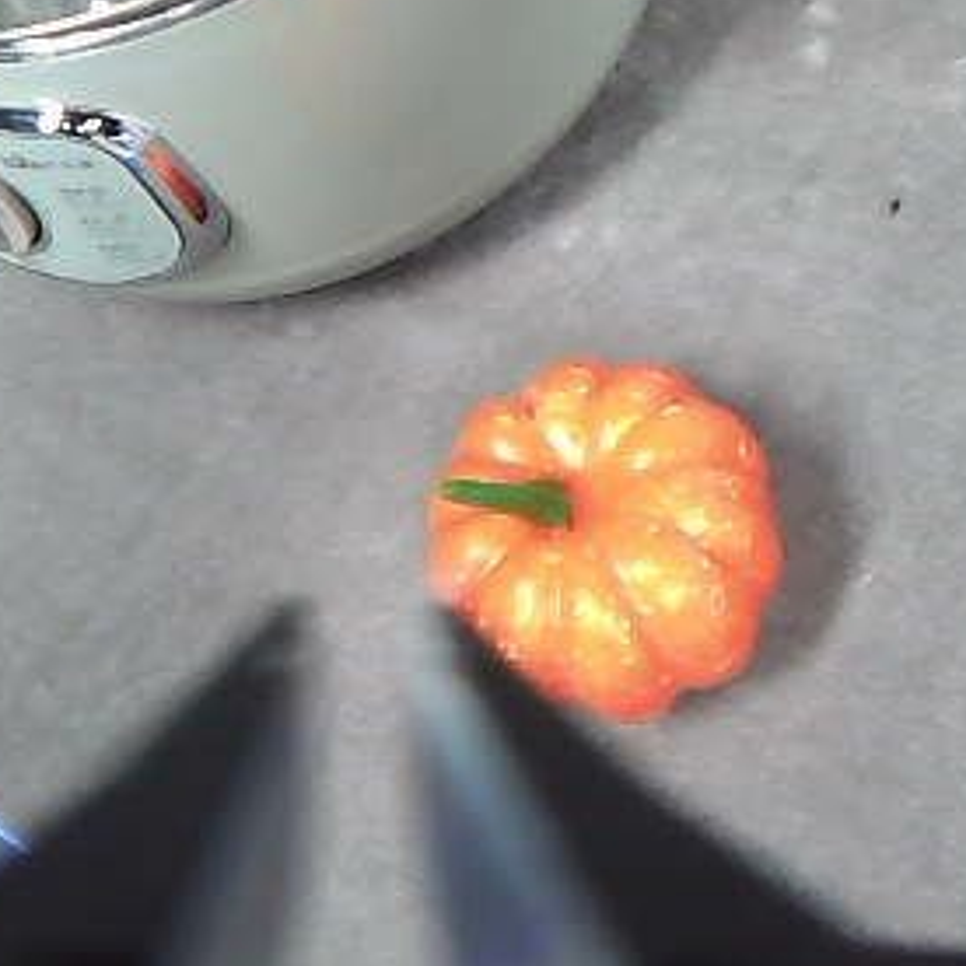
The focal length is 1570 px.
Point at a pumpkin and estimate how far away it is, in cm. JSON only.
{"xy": [610, 533], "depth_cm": 34.1}
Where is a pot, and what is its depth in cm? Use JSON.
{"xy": [341, 127], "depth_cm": 38.2}
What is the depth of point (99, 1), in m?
0.504
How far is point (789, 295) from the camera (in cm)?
41.1
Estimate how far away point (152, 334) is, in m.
0.472
